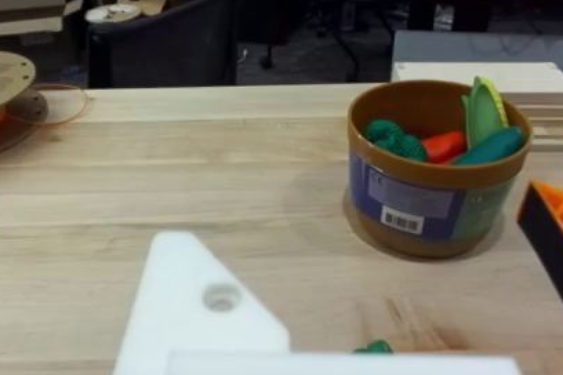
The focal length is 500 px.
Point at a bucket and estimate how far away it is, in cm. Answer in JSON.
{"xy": [435, 179], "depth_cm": 34.5}
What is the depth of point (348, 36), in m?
3.086
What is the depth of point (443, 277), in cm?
38.8
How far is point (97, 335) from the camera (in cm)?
35.1
